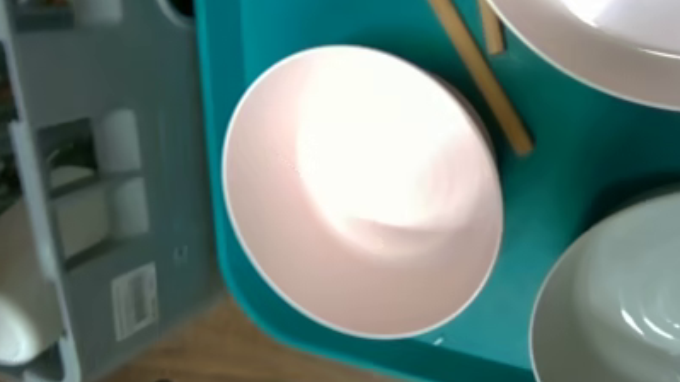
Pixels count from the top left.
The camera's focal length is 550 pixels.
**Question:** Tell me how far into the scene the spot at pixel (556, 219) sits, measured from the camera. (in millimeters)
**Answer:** Roughly 229 millimeters.

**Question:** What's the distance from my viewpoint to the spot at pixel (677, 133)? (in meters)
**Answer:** About 0.20 meters.

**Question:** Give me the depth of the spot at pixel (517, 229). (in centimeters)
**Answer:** Estimated at 24 centimeters.

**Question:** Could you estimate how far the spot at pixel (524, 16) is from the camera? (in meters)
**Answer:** 0.19 meters.

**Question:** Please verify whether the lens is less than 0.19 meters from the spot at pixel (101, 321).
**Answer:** no

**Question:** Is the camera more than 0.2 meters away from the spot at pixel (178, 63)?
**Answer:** yes

